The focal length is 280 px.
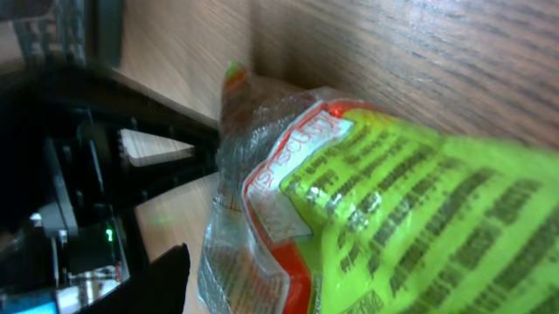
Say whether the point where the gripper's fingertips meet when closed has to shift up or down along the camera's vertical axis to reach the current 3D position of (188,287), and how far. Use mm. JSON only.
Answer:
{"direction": "down", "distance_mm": 81}

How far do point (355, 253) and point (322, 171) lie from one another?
22 mm

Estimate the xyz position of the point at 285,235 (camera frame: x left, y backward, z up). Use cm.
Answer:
(-0.2, -8.3, -2.3)

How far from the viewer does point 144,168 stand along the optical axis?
0.463ft

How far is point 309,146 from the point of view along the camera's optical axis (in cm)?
8.2

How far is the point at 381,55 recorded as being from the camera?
0.09 meters

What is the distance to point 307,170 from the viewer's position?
8.0 cm

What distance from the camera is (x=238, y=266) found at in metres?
0.10

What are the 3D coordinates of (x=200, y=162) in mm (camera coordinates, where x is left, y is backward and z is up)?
(37, -137, -3)

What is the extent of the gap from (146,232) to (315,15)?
0.35 metres

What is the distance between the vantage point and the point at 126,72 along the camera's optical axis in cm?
38.9

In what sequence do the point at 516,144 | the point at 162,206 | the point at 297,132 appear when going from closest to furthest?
the point at 516,144 → the point at 297,132 → the point at 162,206

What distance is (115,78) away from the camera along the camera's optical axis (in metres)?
0.13

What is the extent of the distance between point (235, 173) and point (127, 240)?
357 mm

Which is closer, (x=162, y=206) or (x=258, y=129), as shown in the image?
(x=258, y=129)

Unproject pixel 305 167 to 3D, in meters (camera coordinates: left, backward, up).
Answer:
(-0.008, -0.080, -0.003)

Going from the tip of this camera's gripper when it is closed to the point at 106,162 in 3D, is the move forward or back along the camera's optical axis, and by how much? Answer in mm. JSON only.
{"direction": "forward", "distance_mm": 33}

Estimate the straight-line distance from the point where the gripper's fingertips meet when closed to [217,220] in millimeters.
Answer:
28

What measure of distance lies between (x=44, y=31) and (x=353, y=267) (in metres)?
0.46

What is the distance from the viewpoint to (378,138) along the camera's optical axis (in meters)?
0.07

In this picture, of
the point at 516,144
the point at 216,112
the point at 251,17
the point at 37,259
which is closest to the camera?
the point at 516,144

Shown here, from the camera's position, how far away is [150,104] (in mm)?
125

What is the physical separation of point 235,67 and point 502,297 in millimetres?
142

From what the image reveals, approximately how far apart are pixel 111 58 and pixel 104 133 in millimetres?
367

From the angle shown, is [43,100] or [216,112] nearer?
[43,100]

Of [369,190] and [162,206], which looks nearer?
[369,190]

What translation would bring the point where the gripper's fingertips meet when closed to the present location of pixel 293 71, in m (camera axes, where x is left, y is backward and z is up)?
(-0.007, -0.025, 0.071)
